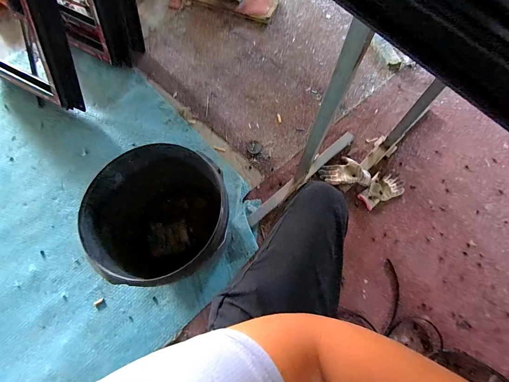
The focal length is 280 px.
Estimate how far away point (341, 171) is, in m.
1.12
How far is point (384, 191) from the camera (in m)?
1.13
